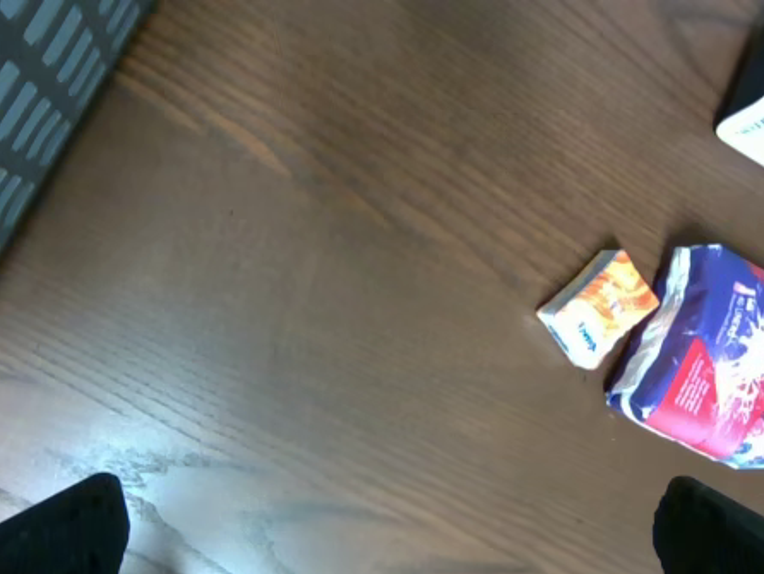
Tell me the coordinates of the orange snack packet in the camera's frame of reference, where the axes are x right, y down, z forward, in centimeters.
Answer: 15.1, -0.6, 38.3
